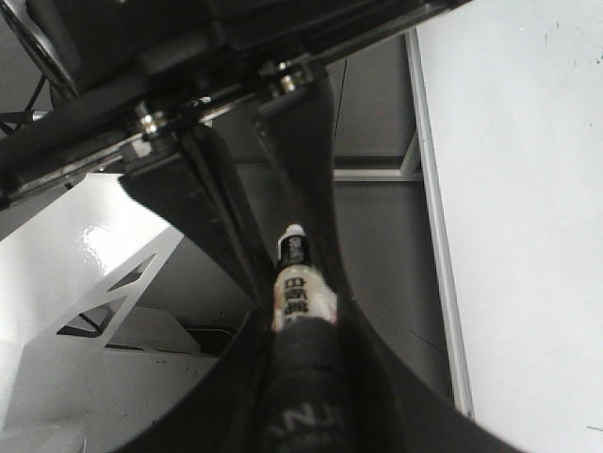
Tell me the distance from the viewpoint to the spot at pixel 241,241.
Looks like 14.3 centimeters.

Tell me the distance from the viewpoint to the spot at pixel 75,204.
Looks like 42.2 centimeters.

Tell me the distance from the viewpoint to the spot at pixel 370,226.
Looks like 121.5 centimeters.

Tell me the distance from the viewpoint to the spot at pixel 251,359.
Looks like 8.7 centimeters.

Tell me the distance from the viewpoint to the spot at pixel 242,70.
Looks like 12.9 centimeters.

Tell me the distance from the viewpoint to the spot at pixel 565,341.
Looks like 34.7 centimeters.

